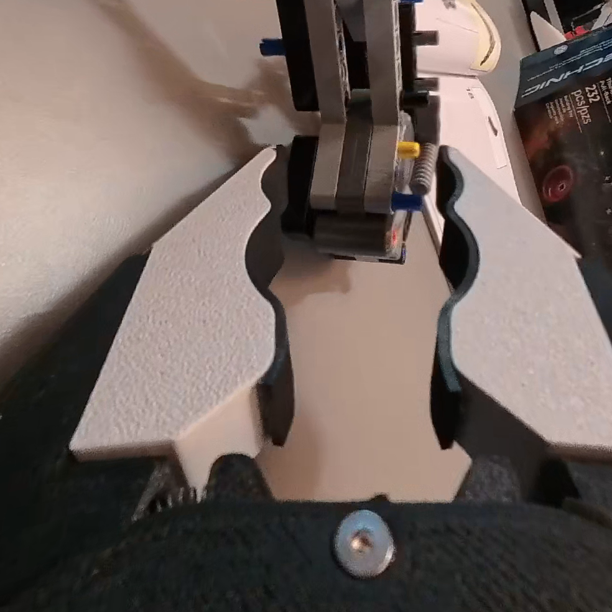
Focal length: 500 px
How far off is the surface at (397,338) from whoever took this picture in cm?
19.5 centimetres
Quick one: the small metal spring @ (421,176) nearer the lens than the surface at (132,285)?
no
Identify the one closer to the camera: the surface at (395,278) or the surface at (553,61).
the surface at (395,278)
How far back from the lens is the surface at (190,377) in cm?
7.6 centimetres
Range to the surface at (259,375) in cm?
7.6 centimetres
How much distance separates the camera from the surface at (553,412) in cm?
6.8 centimetres
